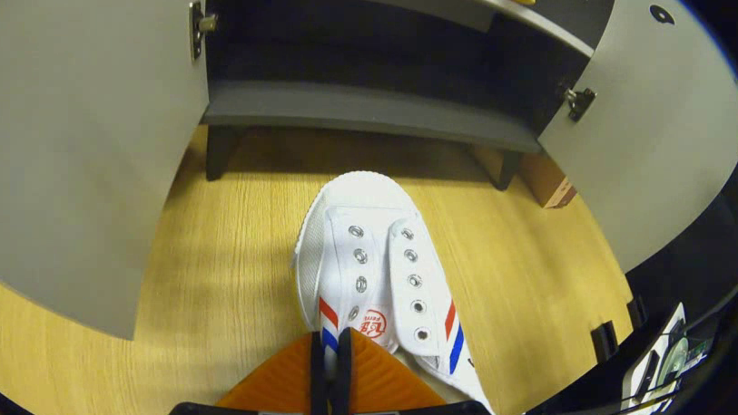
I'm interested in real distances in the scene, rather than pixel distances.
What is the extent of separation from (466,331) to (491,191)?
207 mm

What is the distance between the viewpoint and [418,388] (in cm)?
8.6

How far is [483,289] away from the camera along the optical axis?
26.0 cm

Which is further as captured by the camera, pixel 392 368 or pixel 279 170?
pixel 279 170

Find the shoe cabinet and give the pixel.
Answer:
(375, 102)

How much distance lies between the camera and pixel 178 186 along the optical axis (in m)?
0.24

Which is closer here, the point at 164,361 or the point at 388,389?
the point at 388,389

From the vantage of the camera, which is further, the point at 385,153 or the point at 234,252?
the point at 385,153

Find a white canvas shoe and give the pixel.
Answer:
(375,275)

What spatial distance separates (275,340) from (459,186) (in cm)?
27.7

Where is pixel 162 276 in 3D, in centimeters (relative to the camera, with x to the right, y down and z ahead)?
(-16.0, 6.4, 18.1)

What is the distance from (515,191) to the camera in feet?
1.23

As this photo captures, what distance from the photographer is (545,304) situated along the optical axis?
0.27 meters

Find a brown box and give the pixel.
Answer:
(549, 180)

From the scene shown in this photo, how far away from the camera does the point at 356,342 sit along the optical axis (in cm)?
12.0

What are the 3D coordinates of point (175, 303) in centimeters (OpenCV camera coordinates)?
(-14.3, 8.4, 17.2)

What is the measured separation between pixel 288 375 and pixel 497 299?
23.2 centimetres

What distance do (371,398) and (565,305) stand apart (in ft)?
1.04

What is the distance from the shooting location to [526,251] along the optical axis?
1.011ft

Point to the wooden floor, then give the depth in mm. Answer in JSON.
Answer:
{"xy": [202, 275], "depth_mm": 193}

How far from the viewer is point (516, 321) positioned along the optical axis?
24.6cm
